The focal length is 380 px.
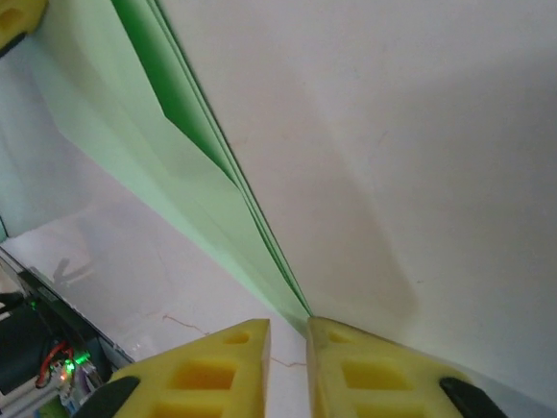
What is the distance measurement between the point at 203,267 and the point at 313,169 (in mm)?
64

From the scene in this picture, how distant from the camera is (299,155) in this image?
7.4cm

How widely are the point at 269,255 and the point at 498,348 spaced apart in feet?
0.17

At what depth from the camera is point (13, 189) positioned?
29.5cm

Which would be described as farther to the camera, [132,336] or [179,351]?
[132,336]

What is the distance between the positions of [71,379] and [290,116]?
0.41 m

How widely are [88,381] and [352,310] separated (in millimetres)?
372

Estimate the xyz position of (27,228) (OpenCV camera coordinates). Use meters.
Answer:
(-0.213, 0.016, 0.320)

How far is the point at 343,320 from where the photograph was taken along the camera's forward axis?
8.5cm

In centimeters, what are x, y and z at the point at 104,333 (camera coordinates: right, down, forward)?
(-12.7, 9.1, 27.6)

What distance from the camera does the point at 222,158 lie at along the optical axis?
9.0cm

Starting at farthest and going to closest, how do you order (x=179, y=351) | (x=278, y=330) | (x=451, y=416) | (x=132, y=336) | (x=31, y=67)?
1. (x=132, y=336)
2. (x=31, y=67)
3. (x=278, y=330)
4. (x=179, y=351)
5. (x=451, y=416)

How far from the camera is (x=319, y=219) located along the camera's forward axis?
7.7 centimetres

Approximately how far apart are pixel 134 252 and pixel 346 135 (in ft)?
0.41

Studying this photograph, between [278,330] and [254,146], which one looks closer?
[254,146]

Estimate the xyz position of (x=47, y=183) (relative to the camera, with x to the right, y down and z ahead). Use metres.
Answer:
(-0.131, -0.015, 0.215)

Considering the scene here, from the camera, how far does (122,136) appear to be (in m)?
0.12

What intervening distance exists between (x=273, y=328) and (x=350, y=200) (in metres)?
0.05

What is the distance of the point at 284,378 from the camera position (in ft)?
0.38

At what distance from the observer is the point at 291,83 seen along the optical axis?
6.8 centimetres

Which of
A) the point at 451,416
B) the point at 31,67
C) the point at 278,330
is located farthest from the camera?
the point at 31,67

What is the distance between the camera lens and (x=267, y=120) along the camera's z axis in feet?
0.25

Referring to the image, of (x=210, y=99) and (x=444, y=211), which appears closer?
(x=444, y=211)
